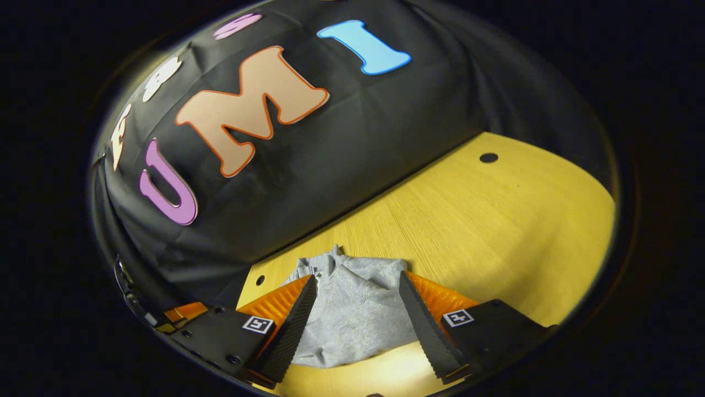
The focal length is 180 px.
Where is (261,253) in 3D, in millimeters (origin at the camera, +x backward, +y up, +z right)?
(-560, -208, -333)

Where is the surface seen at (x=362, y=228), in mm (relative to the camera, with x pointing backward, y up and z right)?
(-478, -79, 26)

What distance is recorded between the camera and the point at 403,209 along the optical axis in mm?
445

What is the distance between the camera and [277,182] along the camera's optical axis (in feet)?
1.42

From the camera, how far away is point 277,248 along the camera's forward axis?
1.965 feet

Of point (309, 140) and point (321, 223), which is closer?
point (309, 140)

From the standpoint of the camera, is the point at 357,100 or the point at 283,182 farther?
the point at 283,182

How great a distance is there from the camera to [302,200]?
471mm

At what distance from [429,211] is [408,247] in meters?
0.11

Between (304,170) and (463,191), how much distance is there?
0.40 meters

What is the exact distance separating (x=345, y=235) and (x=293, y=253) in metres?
0.22

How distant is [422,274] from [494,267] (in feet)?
0.43

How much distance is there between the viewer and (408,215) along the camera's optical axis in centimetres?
41.7

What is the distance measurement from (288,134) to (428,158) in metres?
0.40

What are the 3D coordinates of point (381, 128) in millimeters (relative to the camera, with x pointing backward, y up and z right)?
(-400, 211, 71)

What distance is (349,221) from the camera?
0.54 m

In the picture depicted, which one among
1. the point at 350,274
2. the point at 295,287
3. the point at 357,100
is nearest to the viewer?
the point at 295,287

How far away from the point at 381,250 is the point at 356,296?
13.8cm

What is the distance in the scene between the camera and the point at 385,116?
386mm

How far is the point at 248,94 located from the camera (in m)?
0.30

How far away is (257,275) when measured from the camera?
570 millimetres

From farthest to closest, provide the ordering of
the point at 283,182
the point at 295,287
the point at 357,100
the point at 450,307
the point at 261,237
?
the point at 261,237 > the point at 283,182 > the point at 357,100 > the point at 295,287 > the point at 450,307

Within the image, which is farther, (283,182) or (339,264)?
(283,182)
